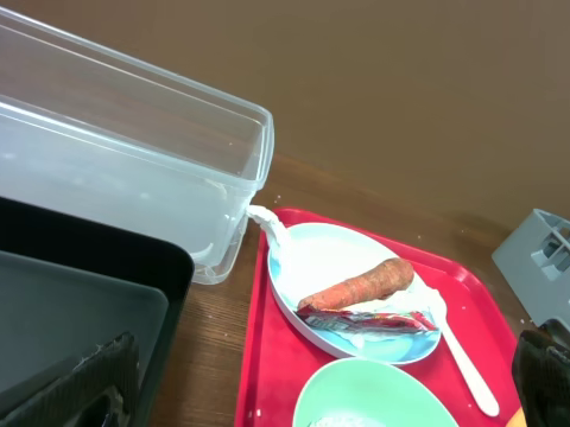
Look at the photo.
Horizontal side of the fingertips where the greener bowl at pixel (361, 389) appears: right
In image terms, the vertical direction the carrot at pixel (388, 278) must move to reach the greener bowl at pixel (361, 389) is down.
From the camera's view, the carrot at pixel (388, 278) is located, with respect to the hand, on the right.
